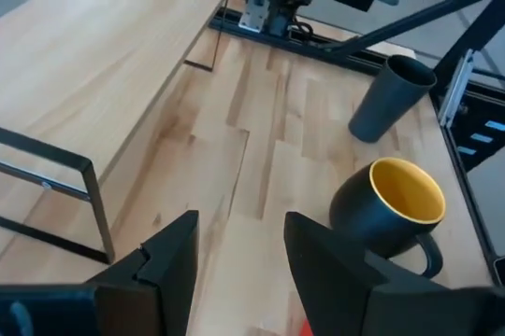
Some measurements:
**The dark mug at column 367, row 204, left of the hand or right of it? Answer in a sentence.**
To center on the dark mug at column 367, row 204, the arm must translate right.

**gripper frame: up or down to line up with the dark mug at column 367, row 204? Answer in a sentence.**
To aim directly at the dark mug at column 367, row 204, the end effector must shift, in its own frame, down.

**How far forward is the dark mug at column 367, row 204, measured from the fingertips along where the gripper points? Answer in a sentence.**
The along-axis distance from the fingertips to the dark mug at column 367, row 204 works out to 200 mm.

